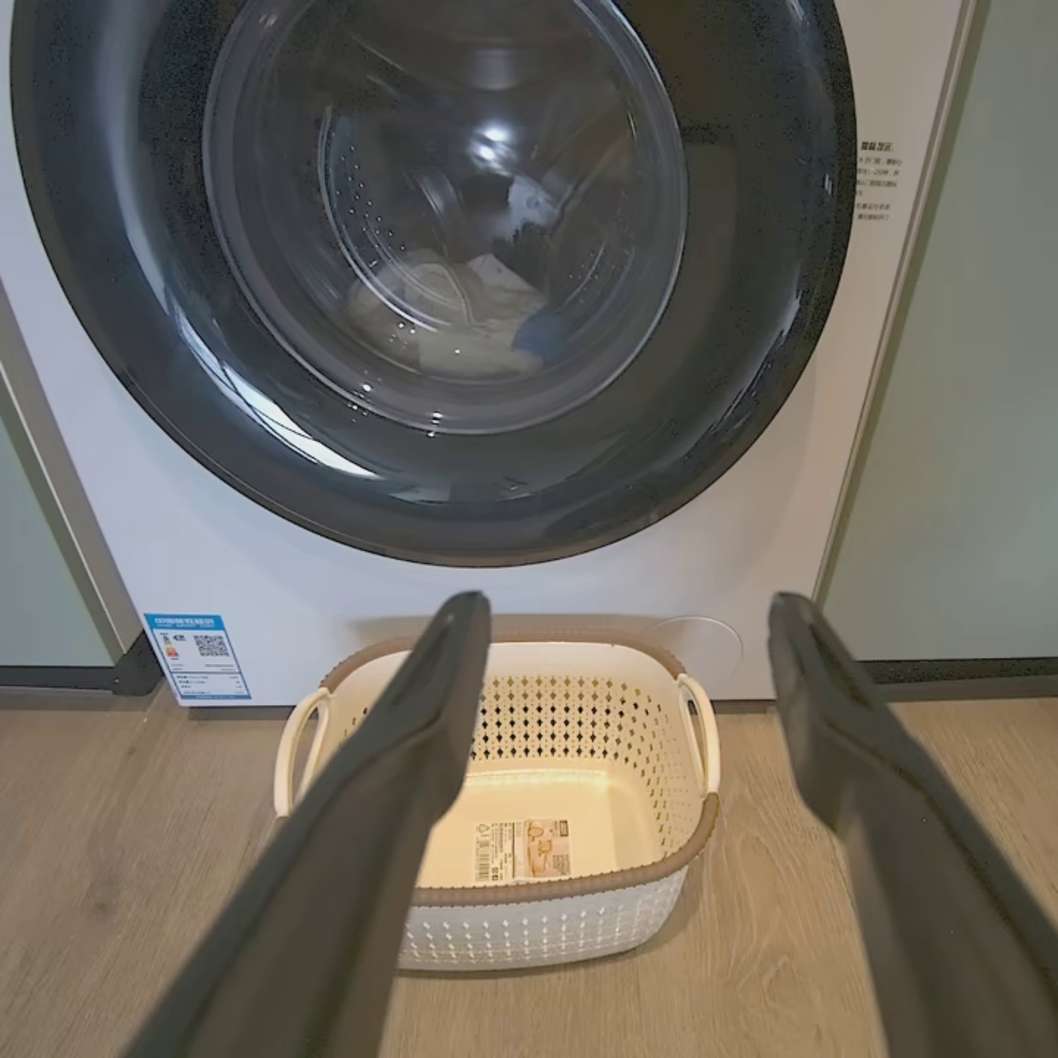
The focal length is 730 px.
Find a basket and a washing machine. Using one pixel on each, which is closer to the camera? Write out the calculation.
Basket: pixel (572, 832), depth ≈ 63.2 cm
Washing machine: pixel (448, 254), depth ≈ 49.6 cm
Depths: 49.6 < 63.2
Closer: washing machine
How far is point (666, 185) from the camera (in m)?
0.441
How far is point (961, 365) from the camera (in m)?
0.539
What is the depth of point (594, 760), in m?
0.683
